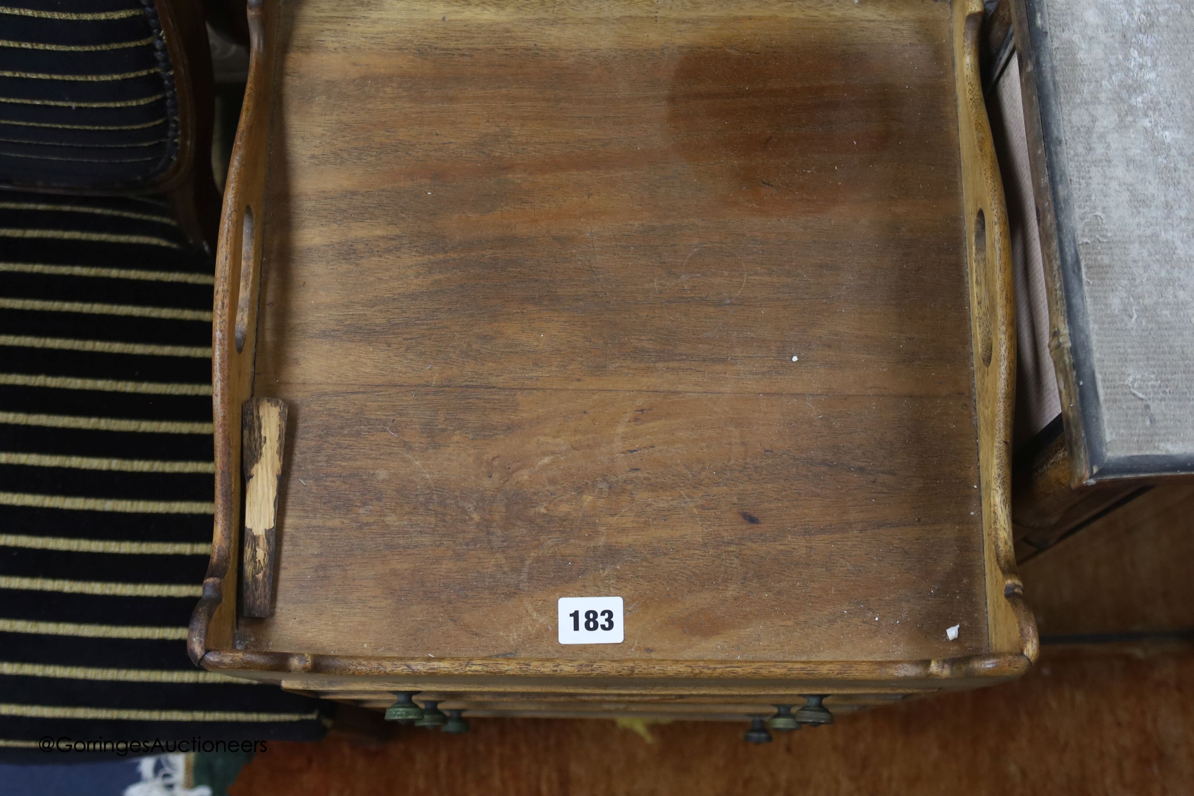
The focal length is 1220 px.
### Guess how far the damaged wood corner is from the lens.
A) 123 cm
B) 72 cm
B)

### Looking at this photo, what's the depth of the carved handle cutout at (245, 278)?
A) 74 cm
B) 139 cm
A)

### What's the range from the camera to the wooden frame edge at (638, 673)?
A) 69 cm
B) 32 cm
A)

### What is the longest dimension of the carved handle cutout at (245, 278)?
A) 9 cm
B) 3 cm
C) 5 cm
A)

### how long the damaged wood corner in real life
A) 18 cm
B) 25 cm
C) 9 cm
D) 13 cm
D)

